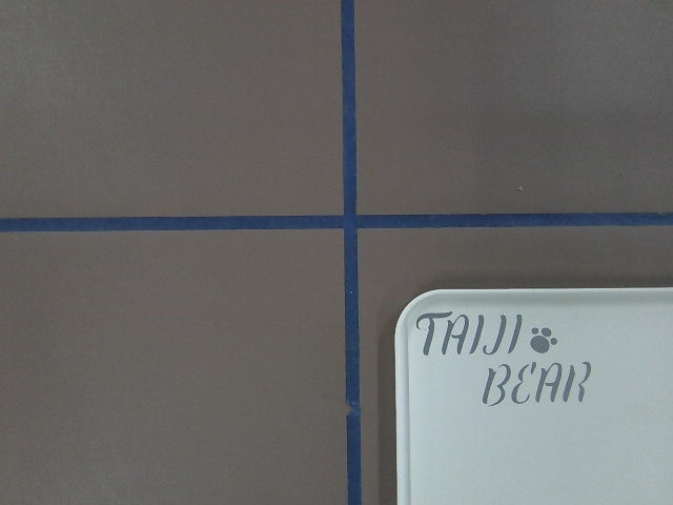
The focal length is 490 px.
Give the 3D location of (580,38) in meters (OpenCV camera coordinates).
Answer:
(0.186, -0.166, 0.372)

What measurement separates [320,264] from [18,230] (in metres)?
0.221

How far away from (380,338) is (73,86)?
292mm

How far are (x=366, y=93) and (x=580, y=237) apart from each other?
194 mm

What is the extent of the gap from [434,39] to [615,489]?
1.182 feet

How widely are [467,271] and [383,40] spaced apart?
0.185 m

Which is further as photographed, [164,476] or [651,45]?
[651,45]

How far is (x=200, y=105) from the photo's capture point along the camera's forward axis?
362 mm

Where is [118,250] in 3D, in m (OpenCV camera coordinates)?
(-0.159, -0.003, 0.356)

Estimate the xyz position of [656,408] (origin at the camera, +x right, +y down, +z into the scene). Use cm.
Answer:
(23.7, 11.4, 36.1)

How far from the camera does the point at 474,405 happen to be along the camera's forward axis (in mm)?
356

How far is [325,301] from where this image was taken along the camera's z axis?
360mm

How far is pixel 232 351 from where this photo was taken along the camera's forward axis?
35.6 centimetres

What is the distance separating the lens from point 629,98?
0.372 metres

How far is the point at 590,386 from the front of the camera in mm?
360

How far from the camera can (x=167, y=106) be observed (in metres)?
0.361

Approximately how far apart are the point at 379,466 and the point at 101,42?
0.373 m

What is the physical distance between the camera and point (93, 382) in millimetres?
353

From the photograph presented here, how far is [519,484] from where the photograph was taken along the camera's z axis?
35.5 cm
